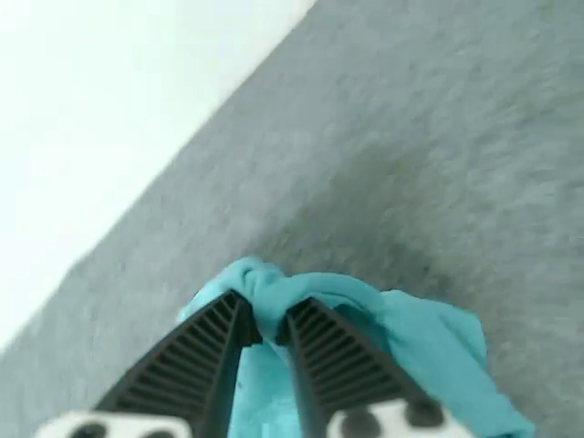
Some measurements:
Distance of the point at [188, 331] from the lens?

10.6cm.

Which lies at the greater depth: the point at [476, 191] or the point at [102, 184]?

The point at [102, 184].

Now determine: the point at [209, 228] or the point at [495, 271], which is farther from the camera?

The point at [209, 228].

I want to know how far the point at [495, 271] is from the point at [209, 228].

22.7cm.

camera to the point at [566, 270] distance pls

29.1cm.

What depth does the camera see the point at [414, 257] at?

31.4cm.

